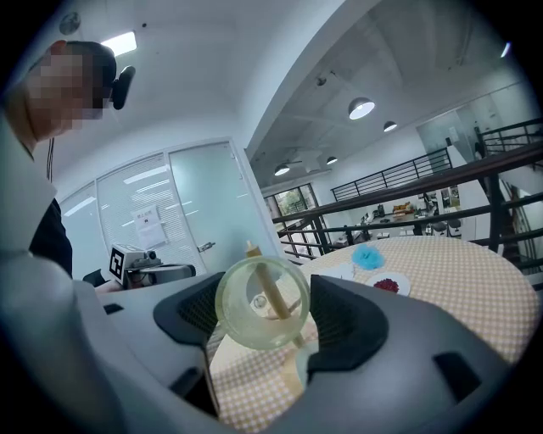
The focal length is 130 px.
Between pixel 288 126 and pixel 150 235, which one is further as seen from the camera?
pixel 288 126

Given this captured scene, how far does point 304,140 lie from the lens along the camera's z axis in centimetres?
471.6

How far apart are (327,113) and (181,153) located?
4.387 metres

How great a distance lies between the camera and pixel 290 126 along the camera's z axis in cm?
365.6

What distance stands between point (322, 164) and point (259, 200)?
560.3 cm

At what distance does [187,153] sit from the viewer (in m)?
1.489

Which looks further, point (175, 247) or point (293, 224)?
point (293, 224)

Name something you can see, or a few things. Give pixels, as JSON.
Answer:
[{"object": "clear yellow-green cup", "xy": [259, 313]}]

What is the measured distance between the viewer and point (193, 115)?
5.092 ft

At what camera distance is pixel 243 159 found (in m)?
1.798

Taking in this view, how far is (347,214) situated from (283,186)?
15.666 feet

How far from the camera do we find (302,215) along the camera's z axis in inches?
55.60

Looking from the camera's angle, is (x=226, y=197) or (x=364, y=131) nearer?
(x=226, y=197)

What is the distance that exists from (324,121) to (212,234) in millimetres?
4807

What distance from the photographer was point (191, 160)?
4.955 ft

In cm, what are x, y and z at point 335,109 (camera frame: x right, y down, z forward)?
(216.5, -336.5, 319.6)

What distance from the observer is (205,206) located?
1536 mm

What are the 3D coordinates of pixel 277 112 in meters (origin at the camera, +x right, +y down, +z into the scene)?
(0.105, -1.164, 1.247)
